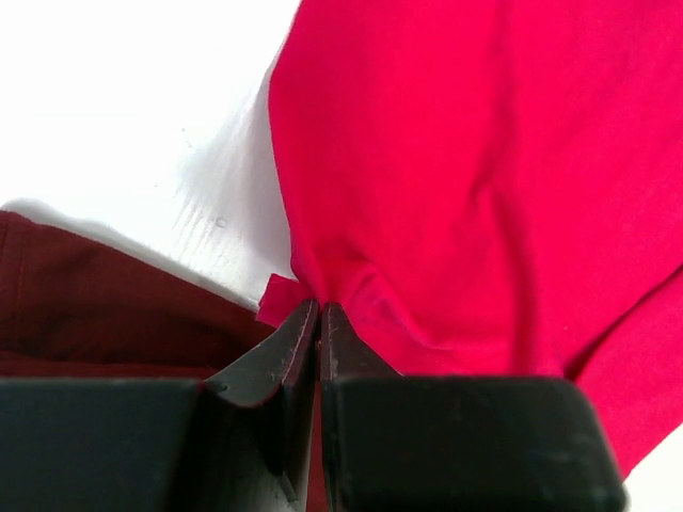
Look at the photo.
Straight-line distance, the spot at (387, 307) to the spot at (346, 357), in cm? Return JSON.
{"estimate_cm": 11.7}
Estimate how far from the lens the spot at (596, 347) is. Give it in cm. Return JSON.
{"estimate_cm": 24.1}
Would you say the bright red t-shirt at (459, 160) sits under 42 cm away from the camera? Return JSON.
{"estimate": true}
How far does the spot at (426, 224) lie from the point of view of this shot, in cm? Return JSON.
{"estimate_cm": 20.0}
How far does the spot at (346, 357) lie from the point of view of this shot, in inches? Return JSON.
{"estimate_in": 3.6}
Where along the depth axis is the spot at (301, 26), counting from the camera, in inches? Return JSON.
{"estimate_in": 6.2}
